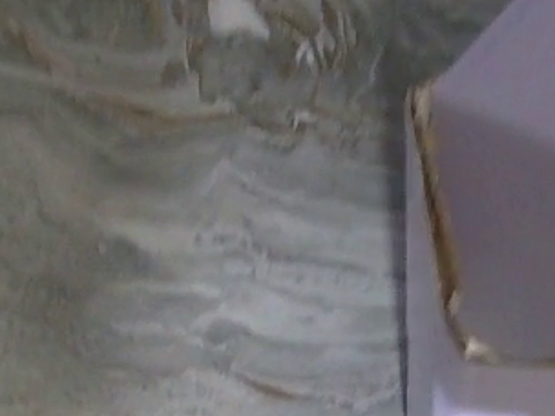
What depth would a depth sensor at the camera report for pixel (238, 70)? -> Maybe 218 mm.
What depth would a depth sensor at the camera report for pixel (50, 57)? -> 181 mm or so.
Could you estimate how far pixel (373, 121) is from the camera? -> It's roughly 248 mm from the lens.
What depth would a depth sensor at the camera report for pixel (218, 17)? -> It's roughly 219 mm from the lens.
Estimate the distance from the camera to pixel (22, 294). -> Maybe 158 mm.
From where this photo was taken, how far away is pixel (428, 68)? -> 277 mm from the camera.
